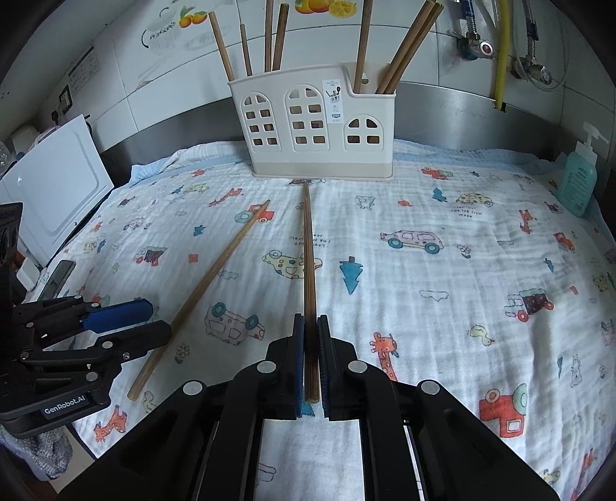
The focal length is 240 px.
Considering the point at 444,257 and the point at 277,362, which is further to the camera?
the point at 444,257

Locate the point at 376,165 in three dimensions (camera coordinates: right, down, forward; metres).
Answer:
(0.081, -0.113, 0.253)

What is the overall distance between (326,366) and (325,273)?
100 mm

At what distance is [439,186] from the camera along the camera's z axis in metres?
0.245

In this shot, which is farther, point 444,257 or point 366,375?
point 444,257

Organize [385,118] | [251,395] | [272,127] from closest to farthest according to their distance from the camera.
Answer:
[251,395], [385,118], [272,127]

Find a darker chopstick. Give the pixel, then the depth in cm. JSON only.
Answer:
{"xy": [308, 251], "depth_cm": 17.3}

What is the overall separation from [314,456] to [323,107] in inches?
11.48

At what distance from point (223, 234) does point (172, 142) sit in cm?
36.1

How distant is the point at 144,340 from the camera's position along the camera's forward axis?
0.115 m

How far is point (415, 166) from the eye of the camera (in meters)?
0.283

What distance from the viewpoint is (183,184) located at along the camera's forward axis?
34.7 cm

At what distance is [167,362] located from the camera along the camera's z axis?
0.140 metres

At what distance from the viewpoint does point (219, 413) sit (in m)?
0.065

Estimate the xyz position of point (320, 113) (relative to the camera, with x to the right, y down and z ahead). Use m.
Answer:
(0.014, -0.161, 0.220)

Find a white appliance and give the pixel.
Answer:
(50, 193)

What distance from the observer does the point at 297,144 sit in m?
0.257

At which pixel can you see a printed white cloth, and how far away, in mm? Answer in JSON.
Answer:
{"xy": [442, 270], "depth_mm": 164}

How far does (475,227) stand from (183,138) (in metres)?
0.528

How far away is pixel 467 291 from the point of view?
0.146 meters
